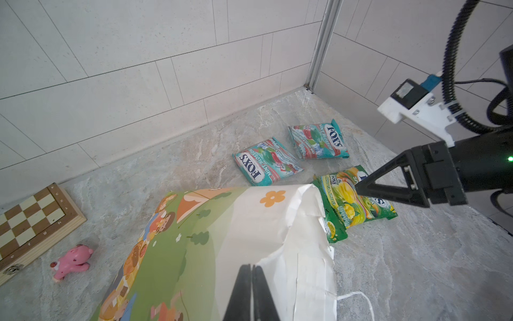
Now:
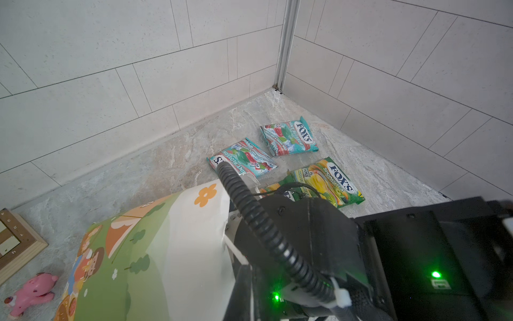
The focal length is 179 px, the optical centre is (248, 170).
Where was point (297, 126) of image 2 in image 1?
[328, 129]
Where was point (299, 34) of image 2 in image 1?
[339, 31]
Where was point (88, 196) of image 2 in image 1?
[122, 179]
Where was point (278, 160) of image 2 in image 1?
[304, 163]
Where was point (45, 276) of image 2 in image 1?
[83, 248]
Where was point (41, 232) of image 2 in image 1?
[82, 208]
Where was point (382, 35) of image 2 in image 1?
[438, 35]
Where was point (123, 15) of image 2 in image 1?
[166, 10]
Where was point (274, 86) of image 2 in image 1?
[305, 85]
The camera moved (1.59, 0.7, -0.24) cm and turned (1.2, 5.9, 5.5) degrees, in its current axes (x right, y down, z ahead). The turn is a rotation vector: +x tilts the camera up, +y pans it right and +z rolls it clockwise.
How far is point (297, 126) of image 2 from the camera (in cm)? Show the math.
In image 1: (328, 129)
Lens distortion: small
With the camera's turn undone = (328, 129) rotated by (-1.2, -5.9, -5.5) degrees = (303, 128)
Shift in x = 303 − 297 = 6 px, too small to triangulate
Estimated depth ≈ 56.0 cm
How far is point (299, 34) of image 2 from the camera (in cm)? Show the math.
In image 1: (339, 31)
Lens distortion: small, but non-square pixels can throw off triangulation
Estimated depth ≈ 63.2 cm
